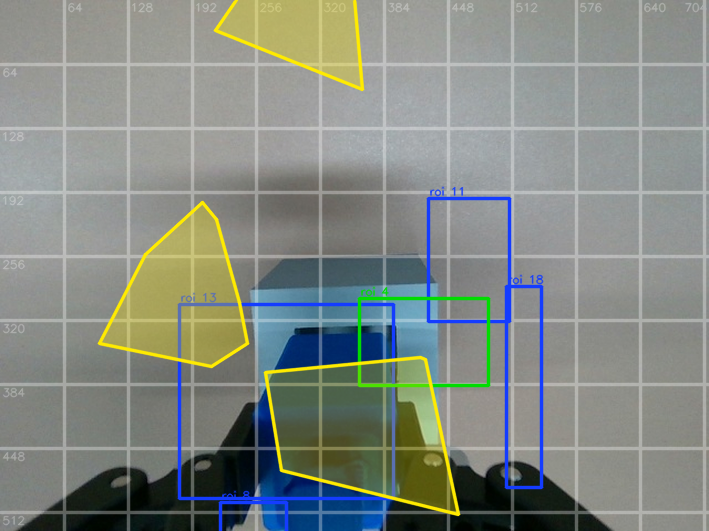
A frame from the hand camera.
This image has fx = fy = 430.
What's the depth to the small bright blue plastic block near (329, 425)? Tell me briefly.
Roughly 13.2 cm.
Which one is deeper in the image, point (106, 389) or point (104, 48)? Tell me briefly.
Looks like point (106, 389).
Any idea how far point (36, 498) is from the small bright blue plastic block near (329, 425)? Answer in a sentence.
They're about 32.8 cm apart.
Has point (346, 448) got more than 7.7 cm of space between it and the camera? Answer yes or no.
yes
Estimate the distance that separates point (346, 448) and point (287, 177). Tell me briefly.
Straight line: 18.7 cm.
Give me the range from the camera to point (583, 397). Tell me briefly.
29.9 cm.
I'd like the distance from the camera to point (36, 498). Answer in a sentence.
I'd estimate 32.1 cm.
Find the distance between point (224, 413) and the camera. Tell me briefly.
30.6 cm or so.
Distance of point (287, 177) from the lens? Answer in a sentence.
Point (287, 177) sits about 27.5 cm away.
